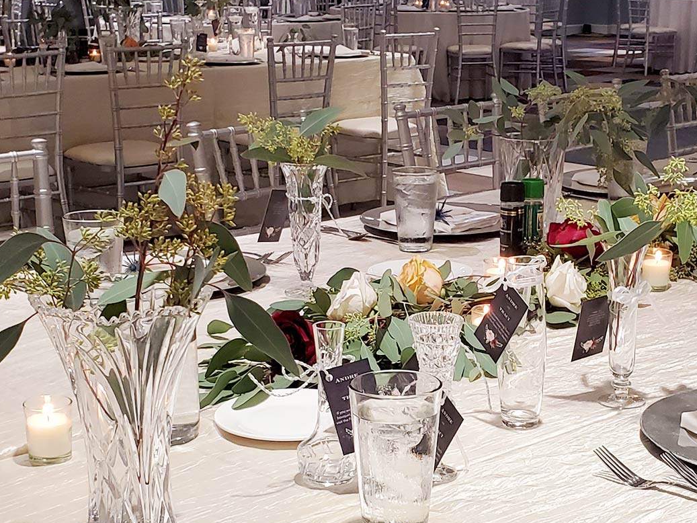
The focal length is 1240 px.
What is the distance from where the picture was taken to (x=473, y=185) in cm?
656

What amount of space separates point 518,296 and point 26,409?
55cm

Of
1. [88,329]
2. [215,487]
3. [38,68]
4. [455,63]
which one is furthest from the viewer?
[455,63]

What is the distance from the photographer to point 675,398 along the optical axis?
149 centimetres

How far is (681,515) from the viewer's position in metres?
1.19

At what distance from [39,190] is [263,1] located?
7104 mm

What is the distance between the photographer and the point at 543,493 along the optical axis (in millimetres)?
1242

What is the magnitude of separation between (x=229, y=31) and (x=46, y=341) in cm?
503

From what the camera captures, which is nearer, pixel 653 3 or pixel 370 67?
pixel 370 67

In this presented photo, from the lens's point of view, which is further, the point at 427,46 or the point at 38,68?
the point at 427,46

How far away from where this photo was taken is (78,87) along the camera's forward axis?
5.47 meters

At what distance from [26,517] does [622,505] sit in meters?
0.58

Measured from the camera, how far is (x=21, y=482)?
4.26 feet

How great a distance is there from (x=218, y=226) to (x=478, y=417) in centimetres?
58

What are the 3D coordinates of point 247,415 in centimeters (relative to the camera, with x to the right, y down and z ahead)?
(-12, 18, 145)

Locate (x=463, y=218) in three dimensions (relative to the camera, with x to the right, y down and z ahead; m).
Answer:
(0.23, -0.09, 2.51)

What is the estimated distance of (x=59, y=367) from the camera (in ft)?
5.51

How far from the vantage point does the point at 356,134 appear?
5.90m

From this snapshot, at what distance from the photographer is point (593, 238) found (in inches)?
63.4

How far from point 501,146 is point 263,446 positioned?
1200 millimetres

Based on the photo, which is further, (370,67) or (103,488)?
(370,67)

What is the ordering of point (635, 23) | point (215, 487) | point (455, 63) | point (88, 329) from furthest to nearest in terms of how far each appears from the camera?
point (635, 23)
point (455, 63)
point (215, 487)
point (88, 329)

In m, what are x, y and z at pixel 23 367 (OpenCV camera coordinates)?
(-0.43, 0.14, 1.68)
